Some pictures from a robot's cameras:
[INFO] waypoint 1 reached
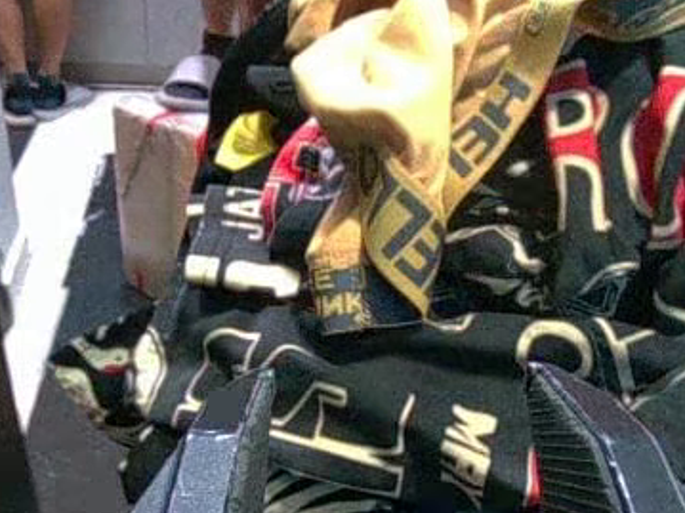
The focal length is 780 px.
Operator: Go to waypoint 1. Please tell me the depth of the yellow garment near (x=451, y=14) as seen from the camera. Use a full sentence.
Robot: The yellow garment near (x=451, y=14) is at a depth of 285 millimetres.
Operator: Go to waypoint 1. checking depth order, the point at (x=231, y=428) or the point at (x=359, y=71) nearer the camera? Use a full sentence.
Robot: Depth-wise, of the point at (x=231, y=428) and the point at (x=359, y=71), the nearer is the point at (x=231, y=428).
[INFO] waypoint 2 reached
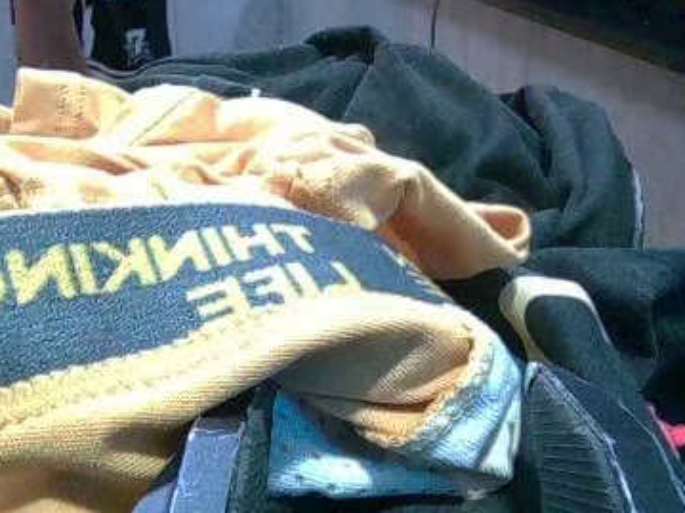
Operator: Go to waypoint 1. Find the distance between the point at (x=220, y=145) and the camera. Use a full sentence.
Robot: Measured from the camera, the point at (x=220, y=145) is 429 millimetres away.
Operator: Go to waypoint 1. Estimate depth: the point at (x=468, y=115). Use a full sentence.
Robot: From the lens, the point at (x=468, y=115) is about 285 millimetres away.
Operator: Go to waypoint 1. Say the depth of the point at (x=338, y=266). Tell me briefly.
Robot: The depth of the point at (x=338, y=266) is 280 millimetres.
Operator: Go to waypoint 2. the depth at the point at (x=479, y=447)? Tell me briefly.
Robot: The depth of the point at (x=479, y=447) is 117 millimetres.
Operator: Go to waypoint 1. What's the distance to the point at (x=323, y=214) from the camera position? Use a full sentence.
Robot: The distance from the camera to the point at (x=323, y=214) is 312 millimetres.
